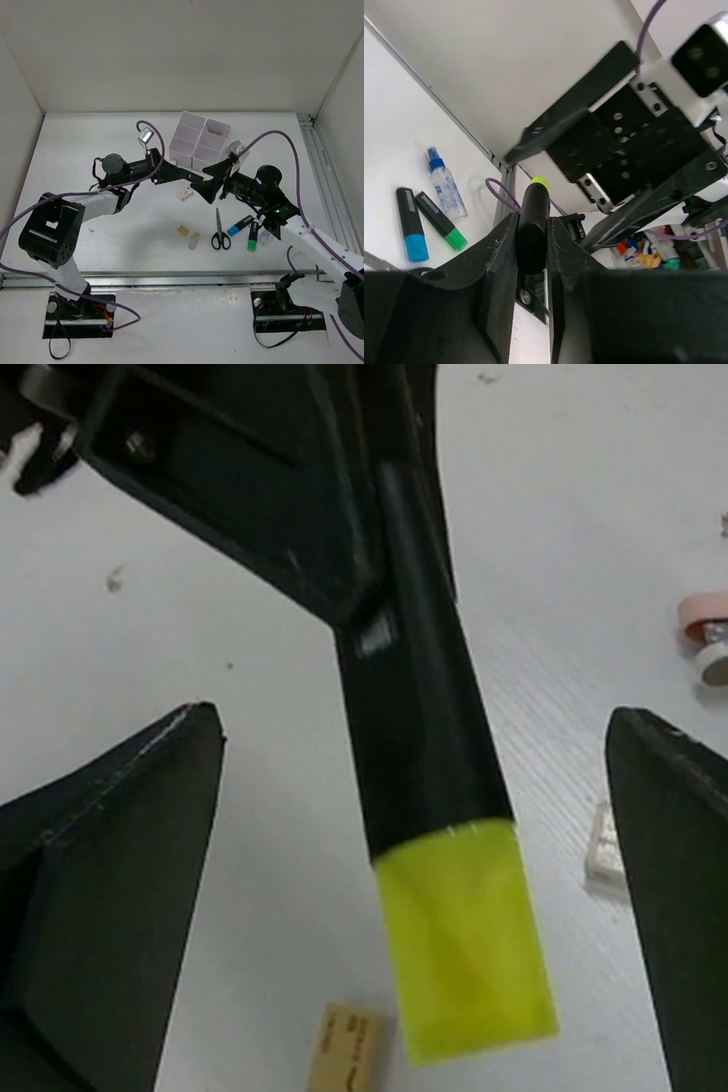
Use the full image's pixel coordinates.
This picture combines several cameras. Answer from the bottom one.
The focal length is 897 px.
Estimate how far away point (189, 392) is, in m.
0.190
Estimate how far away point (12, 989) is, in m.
0.075
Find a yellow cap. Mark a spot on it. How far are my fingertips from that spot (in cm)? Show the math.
Where the fingertips would meet: at (409, 726), depth ≈ 14.9 cm
Yellow cap: at (468, 945), depth ≈ 12.9 cm
Ahead = object depth − fingertip depth = 12.9 − 14.9 = -2.0 cm
Right of the fingertips ≈ 0.9 cm
Down from the fingertips ≈ 2.9 cm
Straight-line distance = √(ahead² + right² + down²) = √((-2.0)² + 0.9² + 2.9²) = 3.6 cm
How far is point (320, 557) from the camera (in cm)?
16.6
